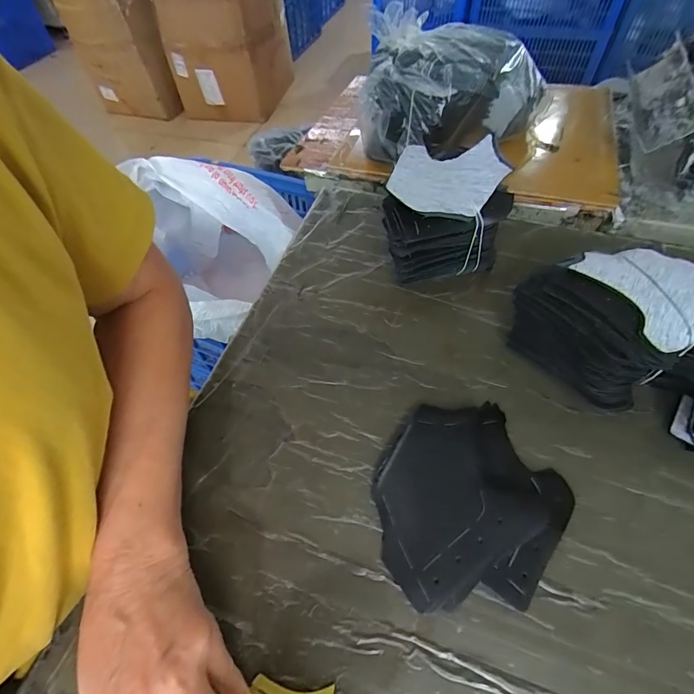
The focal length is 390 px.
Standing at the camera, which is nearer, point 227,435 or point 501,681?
point 501,681

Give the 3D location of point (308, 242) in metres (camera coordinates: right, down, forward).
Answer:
(-0.047, -0.128, 0.472)

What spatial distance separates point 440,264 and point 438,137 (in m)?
0.216

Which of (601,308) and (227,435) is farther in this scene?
(227,435)

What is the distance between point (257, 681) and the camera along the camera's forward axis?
0.254 meters

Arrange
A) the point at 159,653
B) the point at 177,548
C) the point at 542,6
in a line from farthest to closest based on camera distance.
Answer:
1. the point at 542,6
2. the point at 177,548
3. the point at 159,653

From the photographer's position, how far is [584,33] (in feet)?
5.567

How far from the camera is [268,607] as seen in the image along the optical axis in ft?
0.905

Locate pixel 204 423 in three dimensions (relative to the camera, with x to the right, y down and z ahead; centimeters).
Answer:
(-12.8, 6.9, 34.7)

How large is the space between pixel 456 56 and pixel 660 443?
1.593 ft

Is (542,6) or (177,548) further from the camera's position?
(542,6)

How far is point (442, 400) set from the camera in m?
0.358

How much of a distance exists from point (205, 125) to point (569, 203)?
226.4 centimetres

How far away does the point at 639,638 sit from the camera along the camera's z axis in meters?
0.260

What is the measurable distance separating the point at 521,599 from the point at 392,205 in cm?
33.3

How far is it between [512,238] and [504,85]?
226 millimetres

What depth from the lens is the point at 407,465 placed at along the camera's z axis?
31.3 centimetres

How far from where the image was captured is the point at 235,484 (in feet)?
1.051

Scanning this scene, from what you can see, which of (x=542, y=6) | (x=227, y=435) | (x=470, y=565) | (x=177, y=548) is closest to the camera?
(x=177, y=548)

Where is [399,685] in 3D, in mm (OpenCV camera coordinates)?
(34, 221, 252)

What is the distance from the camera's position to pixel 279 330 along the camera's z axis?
0.405m

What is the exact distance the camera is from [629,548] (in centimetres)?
29.1

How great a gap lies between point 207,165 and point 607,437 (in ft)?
2.722
